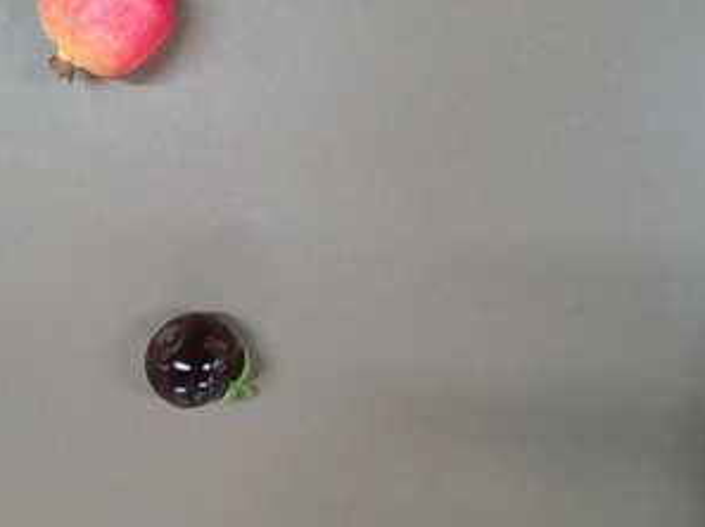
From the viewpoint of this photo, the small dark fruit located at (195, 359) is 22.4 inches away.
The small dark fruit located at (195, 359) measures 2.5 inches across.
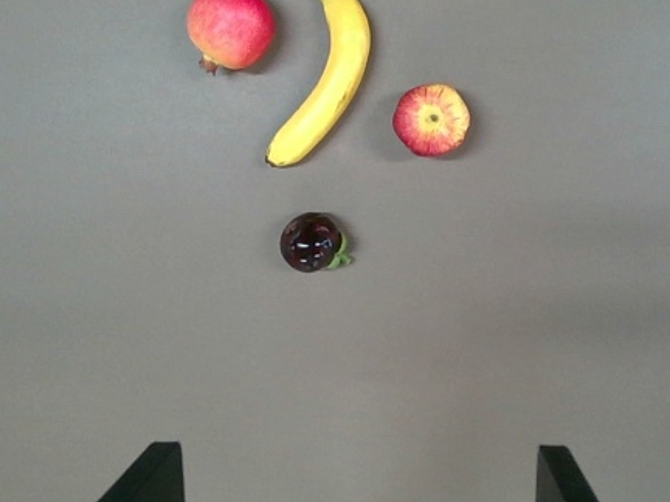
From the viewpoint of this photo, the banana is 22.9 inches away.
